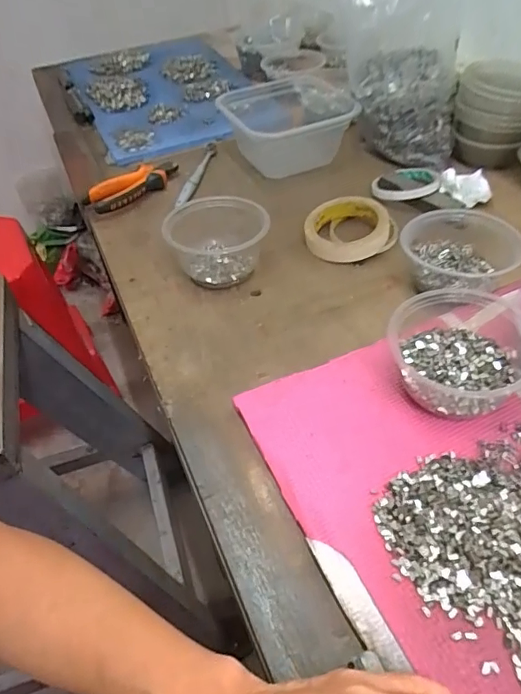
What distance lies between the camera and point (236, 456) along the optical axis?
1.376 feet

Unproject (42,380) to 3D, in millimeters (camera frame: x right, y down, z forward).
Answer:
(-362, 55, 834)

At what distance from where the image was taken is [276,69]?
0.923 meters

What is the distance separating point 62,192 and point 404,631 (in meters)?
1.615

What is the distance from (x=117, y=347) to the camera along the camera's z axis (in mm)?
1543

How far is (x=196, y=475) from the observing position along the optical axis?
1.343 feet

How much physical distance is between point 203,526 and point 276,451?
773mm

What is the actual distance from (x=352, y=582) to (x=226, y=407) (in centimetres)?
18.4

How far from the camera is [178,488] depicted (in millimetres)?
1155

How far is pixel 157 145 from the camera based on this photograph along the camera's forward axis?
0.796 meters

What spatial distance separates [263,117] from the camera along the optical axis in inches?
33.55

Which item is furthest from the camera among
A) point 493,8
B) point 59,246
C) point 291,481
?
point 59,246

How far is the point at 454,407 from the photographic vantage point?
0.401m

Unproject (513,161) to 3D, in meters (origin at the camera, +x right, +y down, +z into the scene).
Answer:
(0.348, -0.255, 0.690)

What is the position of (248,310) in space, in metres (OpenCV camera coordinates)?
(-0.013, -0.039, 0.539)

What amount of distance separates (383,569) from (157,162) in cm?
65.2

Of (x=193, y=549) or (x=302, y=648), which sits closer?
(x=302, y=648)

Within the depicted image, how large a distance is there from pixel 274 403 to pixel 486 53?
643 mm

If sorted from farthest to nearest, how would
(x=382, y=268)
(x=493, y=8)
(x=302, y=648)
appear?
(x=493, y=8) > (x=382, y=268) > (x=302, y=648)

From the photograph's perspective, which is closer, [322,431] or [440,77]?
[322,431]

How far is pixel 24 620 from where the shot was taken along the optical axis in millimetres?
293

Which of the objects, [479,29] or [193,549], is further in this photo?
[193,549]

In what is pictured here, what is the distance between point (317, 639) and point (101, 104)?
91.3cm
